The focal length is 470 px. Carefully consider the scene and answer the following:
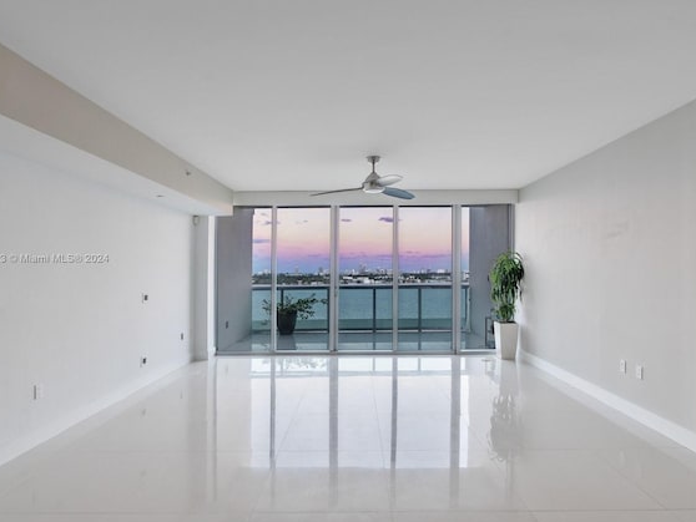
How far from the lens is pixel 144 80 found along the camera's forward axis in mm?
3025

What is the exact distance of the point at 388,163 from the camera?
537 cm

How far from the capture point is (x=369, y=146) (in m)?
4.64

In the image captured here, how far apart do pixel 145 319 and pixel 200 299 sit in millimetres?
1588

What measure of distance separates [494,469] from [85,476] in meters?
2.69

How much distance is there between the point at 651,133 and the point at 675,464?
2.58m

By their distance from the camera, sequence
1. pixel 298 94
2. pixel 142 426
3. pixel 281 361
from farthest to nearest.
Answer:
pixel 281 361 → pixel 142 426 → pixel 298 94

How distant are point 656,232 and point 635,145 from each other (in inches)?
33.1

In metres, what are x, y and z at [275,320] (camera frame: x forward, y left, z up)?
(7.58, 1.17, -0.96)

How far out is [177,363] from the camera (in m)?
6.51

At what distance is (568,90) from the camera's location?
318 centimetres

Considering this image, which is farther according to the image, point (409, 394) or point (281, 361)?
point (281, 361)

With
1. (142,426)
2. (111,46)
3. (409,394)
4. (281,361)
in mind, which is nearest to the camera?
(111,46)

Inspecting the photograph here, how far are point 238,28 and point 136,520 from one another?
263 centimetres

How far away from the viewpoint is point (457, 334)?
7.57 metres

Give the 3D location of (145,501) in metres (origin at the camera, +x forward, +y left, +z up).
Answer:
(2.76, 1.17, -1.39)

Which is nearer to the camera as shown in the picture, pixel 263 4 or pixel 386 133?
pixel 263 4

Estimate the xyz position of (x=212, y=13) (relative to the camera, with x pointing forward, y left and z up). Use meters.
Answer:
(2.24, 0.64, 1.17)

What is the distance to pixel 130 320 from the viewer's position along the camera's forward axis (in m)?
5.18

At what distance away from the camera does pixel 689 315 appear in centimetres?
353

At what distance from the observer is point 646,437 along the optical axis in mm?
3773

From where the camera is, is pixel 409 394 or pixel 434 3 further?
pixel 409 394

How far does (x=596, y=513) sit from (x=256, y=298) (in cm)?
588
